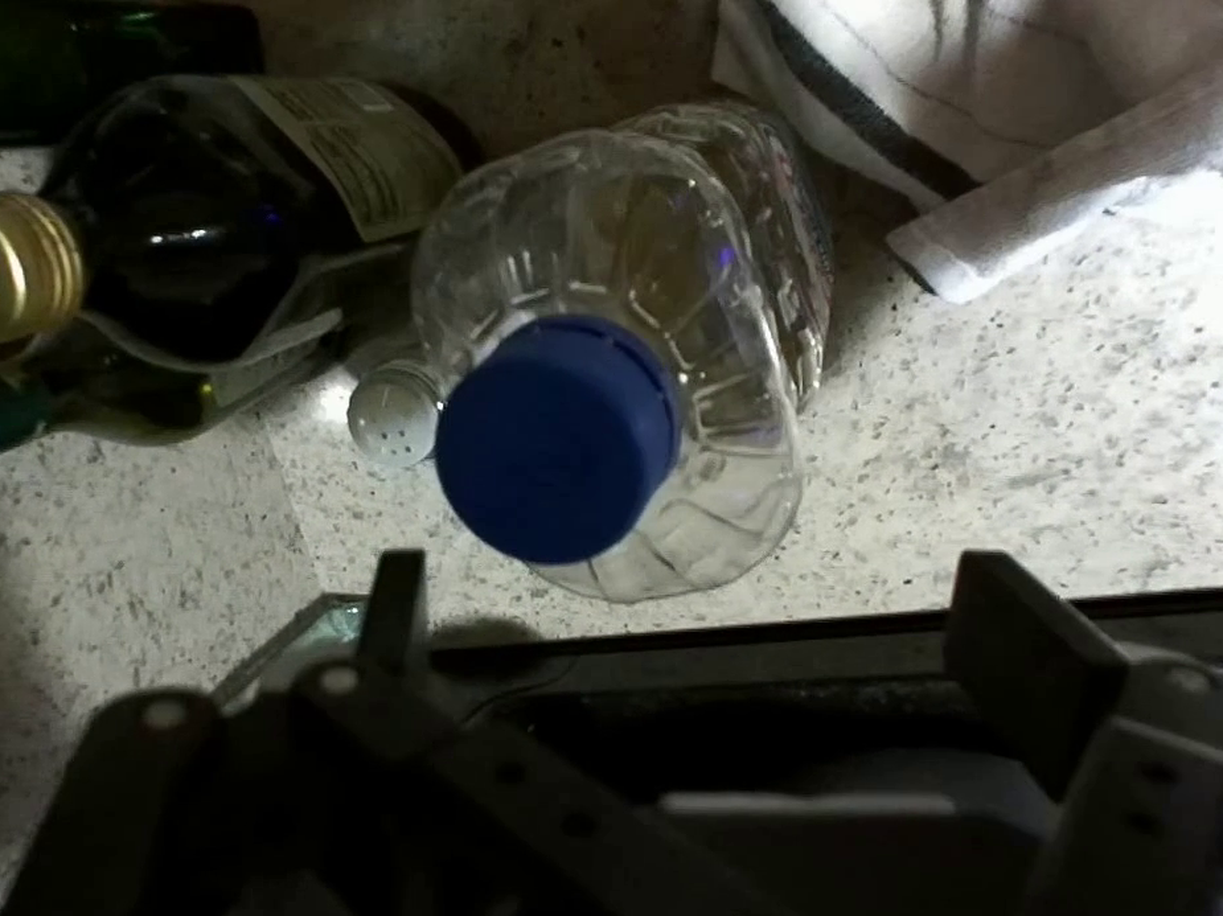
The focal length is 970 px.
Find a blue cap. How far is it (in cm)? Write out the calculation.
Position in the image: (557, 427)
Endpoints: (472, 529), (651, 350)
Size in the image = sqrt((651 - 472)**2 + (529 - 350)**2) = 253 px
True size ~ 4.6 cm
Depth = focal length * true size / size in the image = 970 * 4.6 / 253 = 17.6 cm
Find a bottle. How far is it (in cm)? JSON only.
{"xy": [622, 266], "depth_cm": 18.2}
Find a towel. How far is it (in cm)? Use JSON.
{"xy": [1039, 114], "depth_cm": 32.0}
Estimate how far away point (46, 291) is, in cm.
23.3
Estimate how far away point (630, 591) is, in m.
0.217
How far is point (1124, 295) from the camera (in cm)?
36.5
